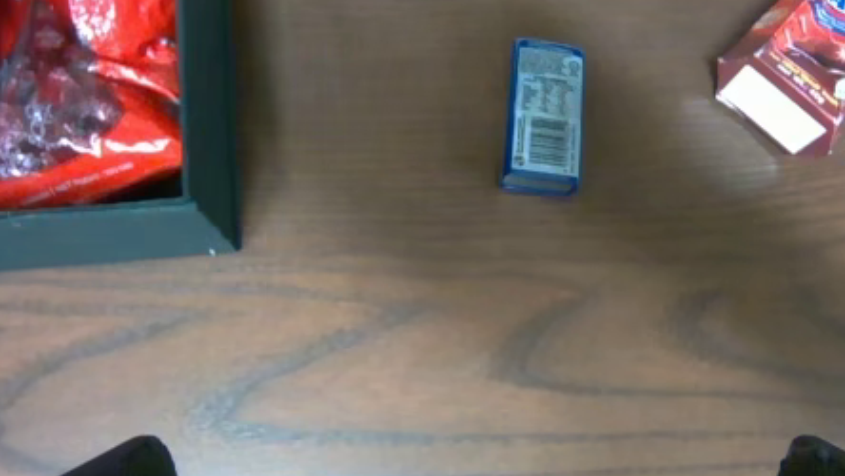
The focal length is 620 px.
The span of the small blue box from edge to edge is 3.7 cm.
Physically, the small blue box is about 7.9 cm in length.
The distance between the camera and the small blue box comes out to 30.7 cm.
